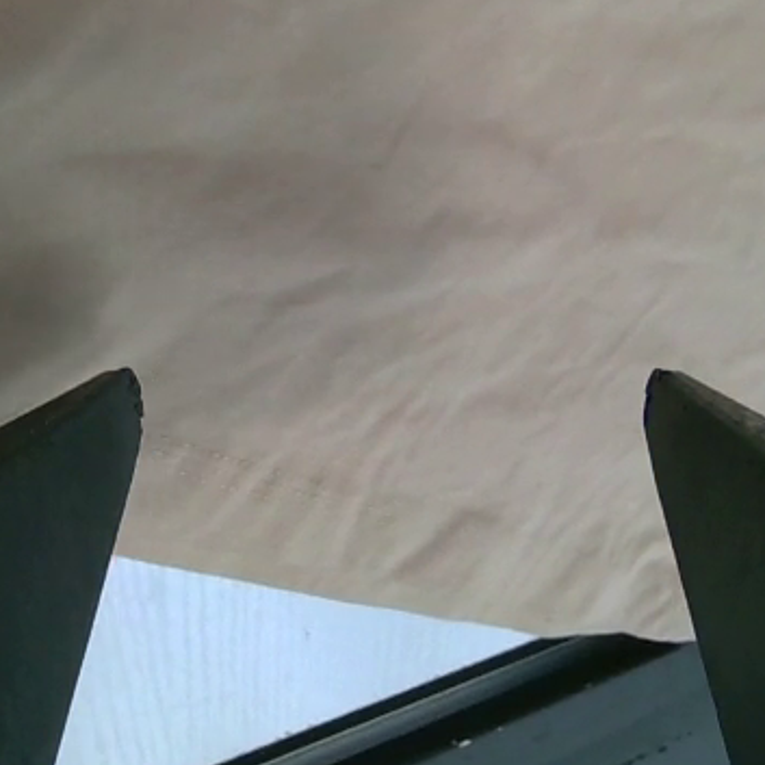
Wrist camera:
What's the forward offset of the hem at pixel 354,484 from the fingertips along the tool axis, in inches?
0.7 inches
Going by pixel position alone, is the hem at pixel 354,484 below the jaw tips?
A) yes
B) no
A
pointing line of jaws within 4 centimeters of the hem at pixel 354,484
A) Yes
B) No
B
